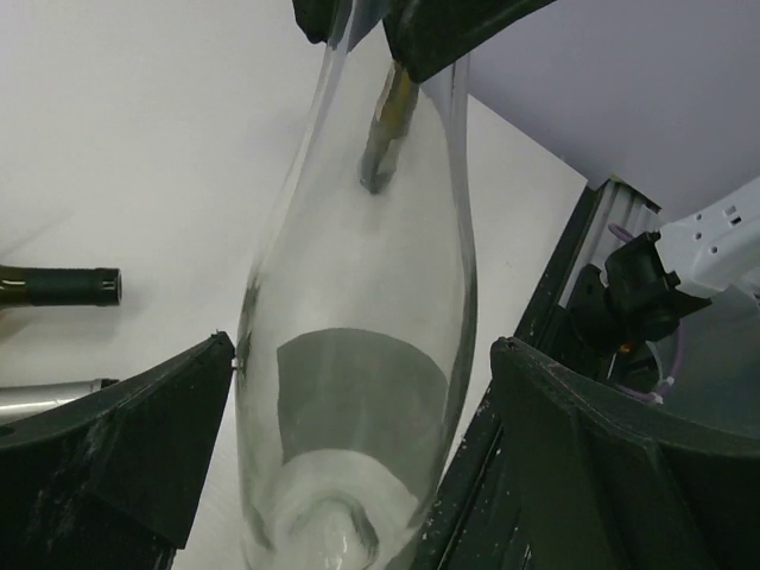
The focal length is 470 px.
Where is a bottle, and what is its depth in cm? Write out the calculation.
Location: (25, 285)
Edges: (60, 268), (60, 304)
Span in pixels = 304 - 268 = 36 px
Physical span: about 2.6 cm
Distance = focal length * physical span / span in pixels = 470 * 2.6 / 36 = 33.9 cm
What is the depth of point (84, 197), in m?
0.426
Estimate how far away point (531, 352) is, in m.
0.131
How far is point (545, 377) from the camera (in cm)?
10.8
